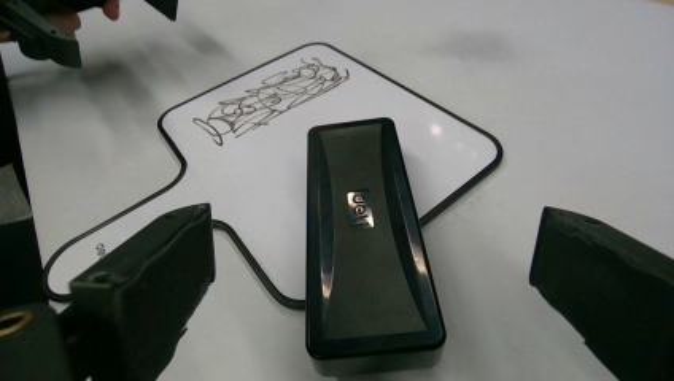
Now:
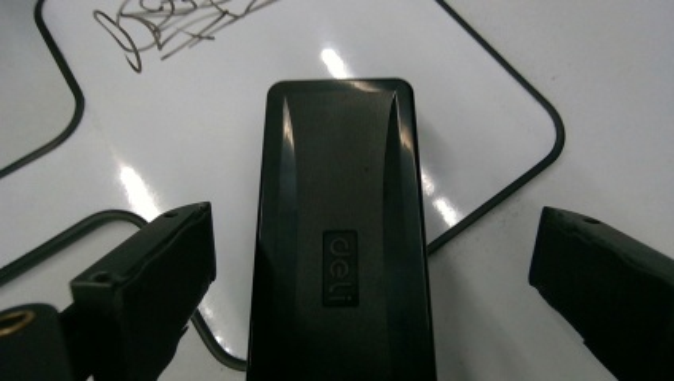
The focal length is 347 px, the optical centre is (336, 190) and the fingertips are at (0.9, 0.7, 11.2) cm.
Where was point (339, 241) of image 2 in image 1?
[357, 195]
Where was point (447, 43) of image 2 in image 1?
[418, 111]
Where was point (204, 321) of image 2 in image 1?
[269, 279]
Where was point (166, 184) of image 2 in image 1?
[241, 204]
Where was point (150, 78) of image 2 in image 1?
[228, 148]
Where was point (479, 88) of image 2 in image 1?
[441, 131]
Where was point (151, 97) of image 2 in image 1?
[230, 158]
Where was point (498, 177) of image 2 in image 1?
[461, 176]
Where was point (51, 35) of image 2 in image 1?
[167, 133]
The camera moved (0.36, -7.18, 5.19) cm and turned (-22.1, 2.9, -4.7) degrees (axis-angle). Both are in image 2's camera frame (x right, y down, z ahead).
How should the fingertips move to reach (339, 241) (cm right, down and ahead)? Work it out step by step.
Match in image 1: (357, 195)
Lens distortion: small
With the camera's turn undone = (357, 195) rotated by (22.1, -2.9, 4.7) degrees = (345, 56)
Disparity in y = 56 − 241 = -185 px
Pixels from centre = 56 − 190 = -134 px
Depth = (focal length × move down − pixels from centre × move ahead) ÷ disparity = (347 × (-7.18) − (-134) × 5.19) ÷ (-185) = (-2491.46 − (-695.46)) ÷ (-185) = -1796 ÷ (-185) = 9.7 cm
Right of the camera = (x − centre x) × depth ÷ focal length = (339 − 336) × 9.7 ÷ 347 = 0.1 cm
Down from the camera = (y − centre y) × depth ÷ focal length = (241 − 190) × 9.7 ÷ 347 = 1.4 cm
Offset = (right, down, depth) − fingertips = (0.1, 1.4, 9.7) − (0.9, 0.7, 11.2) = (-0.8, 0.7, -1.5) cm
Between the fingers? yes
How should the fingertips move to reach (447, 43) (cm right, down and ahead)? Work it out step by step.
Match in image 1: (418, 111)
Lens distortion: small
With the camera's turn undone = (418, 111) rotated by (22.1, -2.9, 4.7) degrees = (426, -42)
Disparity in y = -42 − 43 = -85 px
Pixels from centre = -42 − 190 = -232 px
Depth = (focal length × move down − pixels from centre × move ahead) ÷ disparity = (347 × (-7.18) − (-232) × 5.19) ÷ (-85) = (-2491.46 − (-1204.08)) ÷ (-85) = -1287.38 ÷ (-85) = 15.1 cm
Right of the camera = (x − centre x) × depth ÷ focal length = (447 − 336) × 15.1 ÷ 347 = 4.8 cm
Down from the camera = (y − centre y) × depth ÷ focal length = (43 − 190) × 15.1 ÷ 347 = -6.4 cm
Offset = (right, down, depth) − fingertips = (4.8, -6.4, 15.1) − (0.9, 0.7, 11.2) = (3.9, -7.1, 3.9) cm
Between the fingers? no
